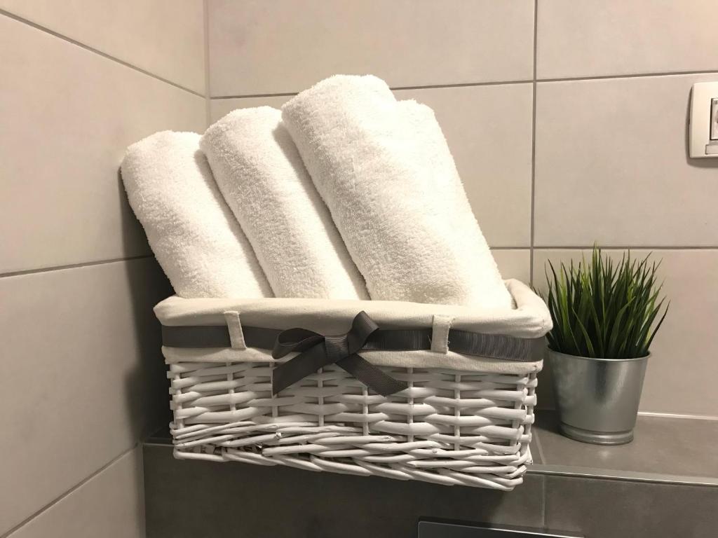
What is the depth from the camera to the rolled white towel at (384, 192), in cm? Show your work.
Opposite edges: (338, 75), (449, 304)
True size parallel to the image plane ≈ 27.3 cm
Size in pixels = √((449 - 338)² + (304 - 75)²) = 254 px
Focal length ≈ 550 px
Depth = focal length × true size / size in pixels = 550 × 27.3 / 254 = 59.1 cm
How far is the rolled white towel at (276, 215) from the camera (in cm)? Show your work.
Opposite edges: (234, 109), (328, 298)
True size parallel to the image plane ≈ 24.1 cm
Size in pixels = √((328 - 234)² + (298 - 109)²) = 211 px
Depth = focal length × true size / size in pixels = 550 × 24.1 / 211 = 62.8 cm
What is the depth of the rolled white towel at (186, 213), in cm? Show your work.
Opposite edges: (149, 135), (222, 298)
True size parallel to the image plane ≈ 21.1 cm
Size in pixels = √((222 - 149)² + (298 - 135)²) = 179 px
Depth = focal length × true size / size in pixels = 550 × 21.1 / 179 = 64.8 cm
